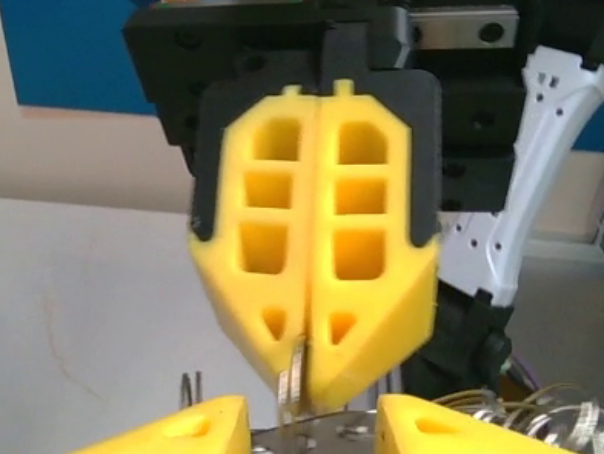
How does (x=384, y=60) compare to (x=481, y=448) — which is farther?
(x=384, y=60)

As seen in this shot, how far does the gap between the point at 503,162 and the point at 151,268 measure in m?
0.604

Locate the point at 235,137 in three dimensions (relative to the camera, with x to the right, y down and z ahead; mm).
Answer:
(-14, -19, 129)

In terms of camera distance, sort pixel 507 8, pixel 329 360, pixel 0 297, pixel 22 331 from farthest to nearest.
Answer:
pixel 0 297, pixel 22 331, pixel 507 8, pixel 329 360

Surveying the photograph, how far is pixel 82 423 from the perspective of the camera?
53.6 centimetres

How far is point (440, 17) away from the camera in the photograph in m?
0.144

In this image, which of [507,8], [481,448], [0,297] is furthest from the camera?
[0,297]

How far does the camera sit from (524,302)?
699 mm

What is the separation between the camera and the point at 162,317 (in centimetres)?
65.3

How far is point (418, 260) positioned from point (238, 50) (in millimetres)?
69

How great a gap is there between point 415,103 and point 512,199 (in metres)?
0.361

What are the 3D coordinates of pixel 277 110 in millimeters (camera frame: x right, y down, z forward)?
(-5, -25, 130)

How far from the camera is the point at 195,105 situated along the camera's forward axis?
16.1 cm

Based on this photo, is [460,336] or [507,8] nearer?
[507,8]

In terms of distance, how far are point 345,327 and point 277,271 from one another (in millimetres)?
20

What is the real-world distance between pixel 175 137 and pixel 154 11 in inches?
1.48

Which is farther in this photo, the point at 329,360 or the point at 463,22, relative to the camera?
the point at 463,22

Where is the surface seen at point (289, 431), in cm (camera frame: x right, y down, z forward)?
(-0.2, 3.9, 11.6)

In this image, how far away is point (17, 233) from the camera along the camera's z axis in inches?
30.07

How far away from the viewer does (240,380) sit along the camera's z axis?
23.04 inches

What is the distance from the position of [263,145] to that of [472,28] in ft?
0.197

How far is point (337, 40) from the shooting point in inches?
5.30

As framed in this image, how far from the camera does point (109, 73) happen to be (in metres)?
0.752
